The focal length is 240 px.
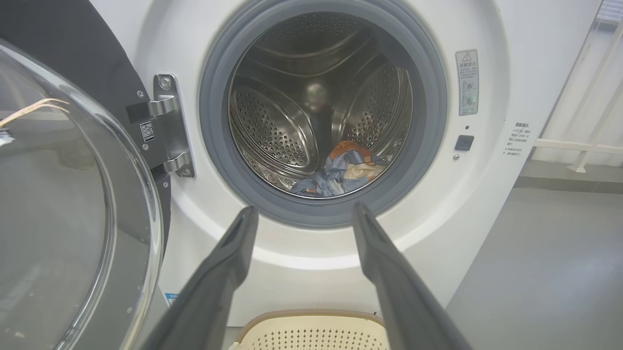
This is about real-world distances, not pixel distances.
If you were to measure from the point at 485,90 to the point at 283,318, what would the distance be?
473 millimetres

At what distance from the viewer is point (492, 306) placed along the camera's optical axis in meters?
0.599

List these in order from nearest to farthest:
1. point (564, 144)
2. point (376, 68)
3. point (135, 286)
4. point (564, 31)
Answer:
point (135, 286) → point (564, 31) → point (376, 68) → point (564, 144)

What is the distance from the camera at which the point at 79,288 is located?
199mm

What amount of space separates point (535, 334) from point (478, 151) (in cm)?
55.3

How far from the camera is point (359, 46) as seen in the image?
1.698ft

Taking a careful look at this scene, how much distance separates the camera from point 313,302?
450mm

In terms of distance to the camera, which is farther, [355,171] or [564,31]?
[355,171]

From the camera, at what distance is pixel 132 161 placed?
0.158m

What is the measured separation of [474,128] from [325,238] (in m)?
0.278

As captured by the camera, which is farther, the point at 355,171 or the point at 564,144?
the point at 564,144

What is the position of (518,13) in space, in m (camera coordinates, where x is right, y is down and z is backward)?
(0.223, -0.171, -0.241)

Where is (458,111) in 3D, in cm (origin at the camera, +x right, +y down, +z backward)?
(19.2, -7.8, -30.6)

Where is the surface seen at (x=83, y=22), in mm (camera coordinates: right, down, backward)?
(-177, -116, -170)

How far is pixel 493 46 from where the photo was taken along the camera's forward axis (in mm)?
264

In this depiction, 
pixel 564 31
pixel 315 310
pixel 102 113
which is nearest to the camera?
pixel 102 113

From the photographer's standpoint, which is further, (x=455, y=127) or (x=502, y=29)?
(x=455, y=127)

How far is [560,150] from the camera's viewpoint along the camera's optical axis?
4.218 ft

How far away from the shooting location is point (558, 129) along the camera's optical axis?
1.207m

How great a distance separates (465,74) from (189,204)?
1.364 feet

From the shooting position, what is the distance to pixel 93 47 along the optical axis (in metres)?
0.181

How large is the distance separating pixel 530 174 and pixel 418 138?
1379mm

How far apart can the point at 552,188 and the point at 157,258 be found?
178.2 cm
